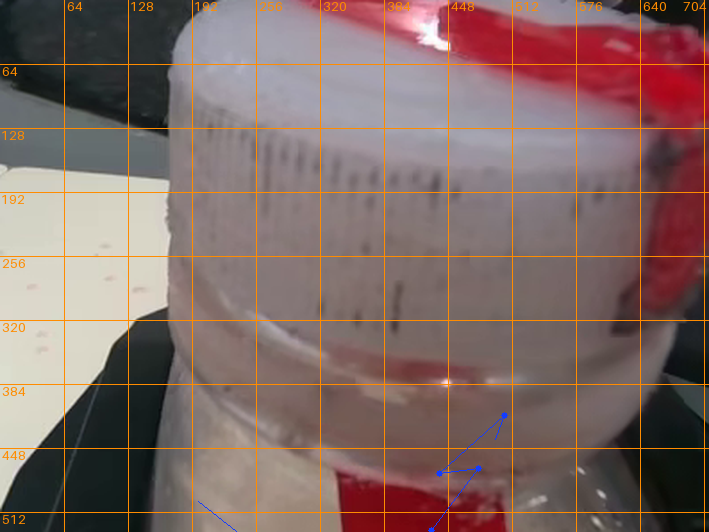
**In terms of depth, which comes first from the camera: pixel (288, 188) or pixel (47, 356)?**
pixel (288, 188)

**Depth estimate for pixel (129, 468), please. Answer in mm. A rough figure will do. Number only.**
63

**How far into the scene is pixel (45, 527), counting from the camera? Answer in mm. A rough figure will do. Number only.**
59

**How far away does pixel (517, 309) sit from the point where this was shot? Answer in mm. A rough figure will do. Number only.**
63

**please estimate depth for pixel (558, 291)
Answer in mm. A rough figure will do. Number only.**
63

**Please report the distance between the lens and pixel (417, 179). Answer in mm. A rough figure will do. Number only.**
59

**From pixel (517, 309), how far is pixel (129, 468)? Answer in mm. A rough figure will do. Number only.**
38

